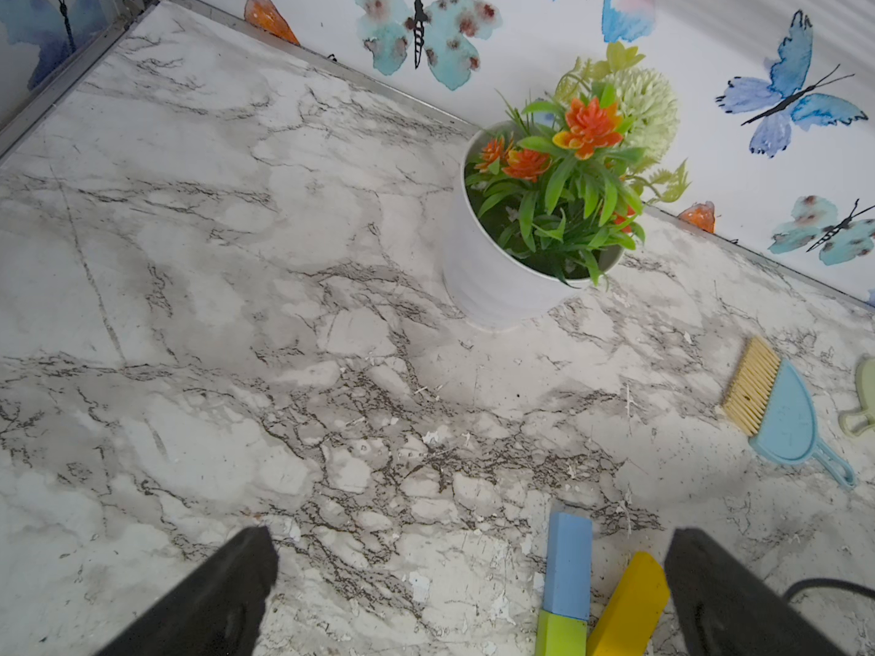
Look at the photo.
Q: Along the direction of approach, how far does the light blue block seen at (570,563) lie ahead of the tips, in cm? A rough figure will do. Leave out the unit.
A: 12
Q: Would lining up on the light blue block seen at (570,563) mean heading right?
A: Yes.
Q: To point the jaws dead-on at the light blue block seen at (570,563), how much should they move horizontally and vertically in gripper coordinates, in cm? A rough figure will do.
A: right by 7, then down by 19
